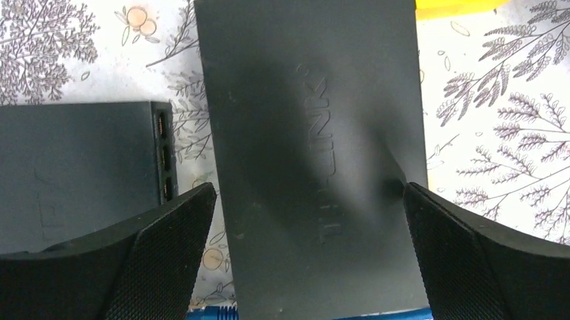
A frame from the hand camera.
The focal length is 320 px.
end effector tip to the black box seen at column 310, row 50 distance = 2.4 inches.
